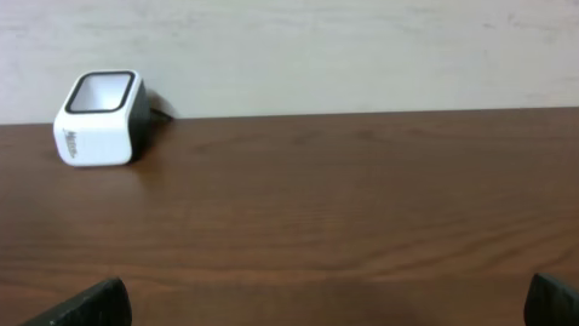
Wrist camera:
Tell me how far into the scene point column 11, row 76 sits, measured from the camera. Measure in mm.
That's 601 mm.
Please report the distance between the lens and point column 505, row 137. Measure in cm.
51.7 cm from the camera.
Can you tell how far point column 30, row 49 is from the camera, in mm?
Approximately 581 mm.
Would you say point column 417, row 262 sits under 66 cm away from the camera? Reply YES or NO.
YES
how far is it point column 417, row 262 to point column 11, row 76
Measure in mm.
About 616 mm, straight-line.
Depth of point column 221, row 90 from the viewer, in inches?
Around 23.8 in.
